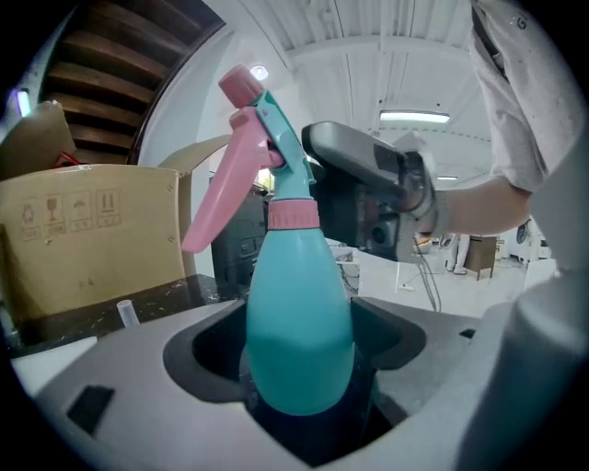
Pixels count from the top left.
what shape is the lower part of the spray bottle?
it's a rounded teardrop shape that narrows toward the neck.
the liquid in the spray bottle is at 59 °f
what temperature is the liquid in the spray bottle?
59 °f
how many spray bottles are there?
just one
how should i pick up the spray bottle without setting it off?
grip the body, not the trigger
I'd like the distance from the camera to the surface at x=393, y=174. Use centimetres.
Somewhere near 9.6 centimeters.
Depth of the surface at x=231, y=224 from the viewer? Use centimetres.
Estimated at 84.1 centimeters.
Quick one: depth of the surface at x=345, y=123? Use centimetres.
218.4 centimeters.
